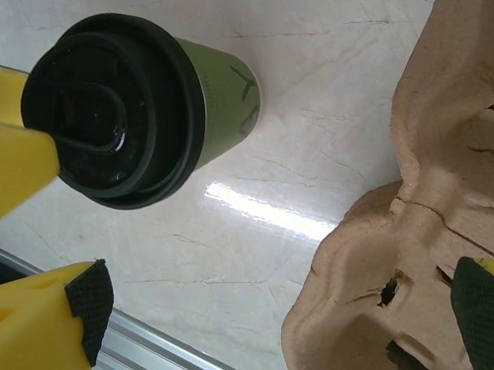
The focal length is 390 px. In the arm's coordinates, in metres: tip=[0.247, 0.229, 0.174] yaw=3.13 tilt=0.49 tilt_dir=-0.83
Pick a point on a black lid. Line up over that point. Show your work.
Black lid: at (115, 92)
Going straight down, the gripper lands at: (368, 162)
Gap right in the picture: about -0.078 m
Gap up in the picture: about 0.046 m
Picture right, in the arm's axes = (cos(yaw), sin(yaw)) = (cos(3.13), sin(3.13)) = (-1.000, 0.012)
Picture up, in the arm's axes = (-sin(yaw), cos(yaw)) = (-0.012, -1.000)
Move = gap right * picture right + gap up * picture up = -0.078 * (-1.000, 0.012) + 0.046 * (-0.012, -1.000) = (0.077, -0.047) m
New position = tip + move = (0.247, 0.229) + (0.077, -0.047) = (0.324, 0.182) m
Distance to move = sqrt(0.077^2 + (-0.047)^2) = 0.090 m
Lined up already (within 0.02 m)? 0.090 >= 0.02, so no
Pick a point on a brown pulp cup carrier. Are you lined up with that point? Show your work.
Brown pulp cup carrier: at (493, 117)
Going straight down, the gripper lands at: (368, 162)
Gap right in the picture: about 0.059 m
Gap up in the picture: about 0.034 m
Picture right, in the arm's axes = (cos(yaw), sin(yaw)) = (cos(3.13), sin(3.13)) = (-1.000, 0.012)
Picture up, in the arm's axes = (-sin(yaw), cos(yaw)) = (-0.012, -1.000)
Move = gap right * picture right + gap up * picture up = 0.059 * (-1.000, 0.012) + 0.034 * (-0.012, -1.000) = (-0.059, -0.033) m
New position = tip + move = (0.247, 0.229) + (-0.059, -0.033) = (0.188, 0.196) m
Distance to move = sqrt((-0.059)^2 + (-0.033)^2) = 0.068 m
Lined up (within 0.02 m)? 0.068 >= 0.02, so no
